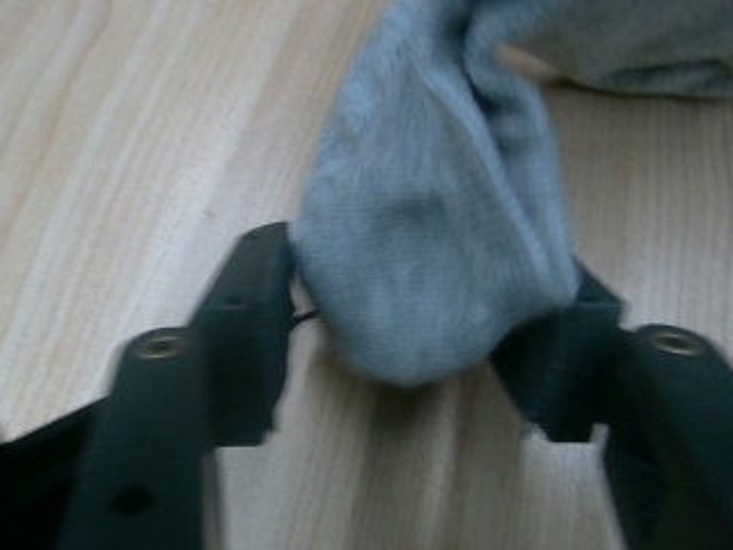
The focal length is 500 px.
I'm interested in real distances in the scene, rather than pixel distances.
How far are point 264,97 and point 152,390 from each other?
0.114m

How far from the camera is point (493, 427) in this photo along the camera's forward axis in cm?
10.4

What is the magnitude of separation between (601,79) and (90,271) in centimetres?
14.4

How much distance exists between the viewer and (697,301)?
11.0 cm

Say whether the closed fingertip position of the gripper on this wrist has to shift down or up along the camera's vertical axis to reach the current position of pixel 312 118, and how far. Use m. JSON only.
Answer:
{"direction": "up", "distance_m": 0.048}

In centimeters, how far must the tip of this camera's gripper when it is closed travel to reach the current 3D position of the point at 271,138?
6.2

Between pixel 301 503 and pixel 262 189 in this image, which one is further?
pixel 262 189

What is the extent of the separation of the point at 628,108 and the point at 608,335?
0.089 metres

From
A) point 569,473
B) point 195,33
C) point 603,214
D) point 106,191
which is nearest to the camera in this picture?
point 569,473

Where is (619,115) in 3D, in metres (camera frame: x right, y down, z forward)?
(0.067, -0.042, 0.132)

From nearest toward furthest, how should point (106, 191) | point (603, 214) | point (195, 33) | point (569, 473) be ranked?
point (569, 473)
point (603, 214)
point (106, 191)
point (195, 33)

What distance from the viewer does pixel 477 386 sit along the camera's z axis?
0.354 ft

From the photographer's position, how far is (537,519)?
0.317ft

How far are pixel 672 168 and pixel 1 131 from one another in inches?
7.82

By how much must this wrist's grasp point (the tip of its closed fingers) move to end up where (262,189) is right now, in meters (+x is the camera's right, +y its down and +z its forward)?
(-0.036, -0.026, 0.024)

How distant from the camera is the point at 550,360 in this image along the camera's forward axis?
7.2cm

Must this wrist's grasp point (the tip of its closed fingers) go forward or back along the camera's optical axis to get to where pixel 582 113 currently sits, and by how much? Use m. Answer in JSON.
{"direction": "forward", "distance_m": 0.022}

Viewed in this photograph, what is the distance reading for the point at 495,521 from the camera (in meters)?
0.097

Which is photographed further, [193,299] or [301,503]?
[193,299]

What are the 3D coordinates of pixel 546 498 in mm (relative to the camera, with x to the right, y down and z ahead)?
(35, 44, 98)

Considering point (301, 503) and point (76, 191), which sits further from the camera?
point (76, 191)

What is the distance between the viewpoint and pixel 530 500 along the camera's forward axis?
0.098m

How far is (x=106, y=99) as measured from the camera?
0.158 m

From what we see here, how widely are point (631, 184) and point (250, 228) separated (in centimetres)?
9.7

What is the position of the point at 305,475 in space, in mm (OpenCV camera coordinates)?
(-13, 42, 105)

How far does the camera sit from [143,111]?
0.153 meters
